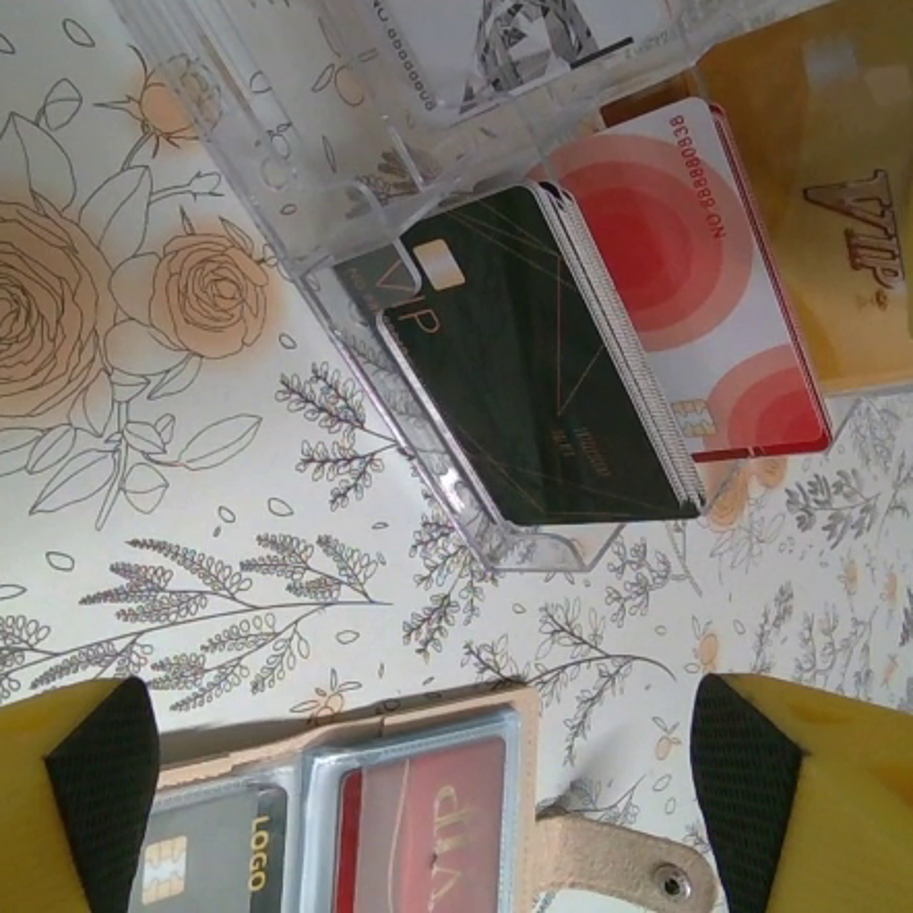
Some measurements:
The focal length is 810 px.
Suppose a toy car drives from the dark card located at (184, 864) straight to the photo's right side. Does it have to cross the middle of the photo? yes
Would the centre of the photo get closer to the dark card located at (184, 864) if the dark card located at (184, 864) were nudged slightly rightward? yes
